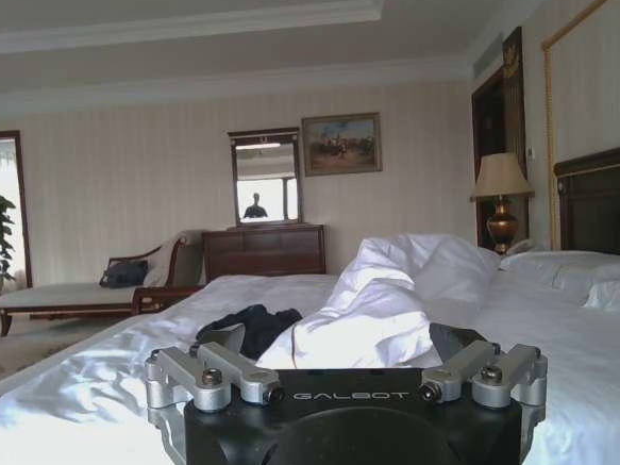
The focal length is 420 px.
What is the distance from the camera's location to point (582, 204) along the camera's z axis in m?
2.299

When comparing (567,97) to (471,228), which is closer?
(567,97)

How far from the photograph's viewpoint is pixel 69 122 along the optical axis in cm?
452.6

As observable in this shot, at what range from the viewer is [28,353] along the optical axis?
10.771ft

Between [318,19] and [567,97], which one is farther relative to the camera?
[318,19]

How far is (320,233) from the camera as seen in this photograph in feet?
12.806

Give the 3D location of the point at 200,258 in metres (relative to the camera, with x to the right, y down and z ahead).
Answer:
(-1.092, 0.257, 4.199)

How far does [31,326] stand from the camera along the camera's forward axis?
4242 millimetres

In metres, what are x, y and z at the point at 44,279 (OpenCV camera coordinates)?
(-2.916, 0.515, 4.600)

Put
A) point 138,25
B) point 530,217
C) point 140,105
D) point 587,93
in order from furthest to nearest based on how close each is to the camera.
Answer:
point 140,105, point 138,25, point 530,217, point 587,93

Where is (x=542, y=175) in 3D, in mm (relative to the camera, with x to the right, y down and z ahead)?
(1577, -388, 2803)

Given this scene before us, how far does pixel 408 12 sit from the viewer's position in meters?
3.233

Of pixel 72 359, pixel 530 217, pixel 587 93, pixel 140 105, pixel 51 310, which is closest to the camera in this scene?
pixel 72 359

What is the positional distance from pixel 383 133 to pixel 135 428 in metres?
3.942

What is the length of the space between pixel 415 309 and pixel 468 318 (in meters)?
0.588

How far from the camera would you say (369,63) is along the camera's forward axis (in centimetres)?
426.5

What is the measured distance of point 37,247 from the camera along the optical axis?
15.080ft

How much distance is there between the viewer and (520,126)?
308.4 centimetres

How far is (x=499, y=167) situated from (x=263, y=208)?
233.8cm

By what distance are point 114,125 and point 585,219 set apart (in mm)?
4366

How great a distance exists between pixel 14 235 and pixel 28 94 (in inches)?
78.10

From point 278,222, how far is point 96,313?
2103mm

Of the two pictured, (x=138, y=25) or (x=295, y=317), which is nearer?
(x=295, y=317)
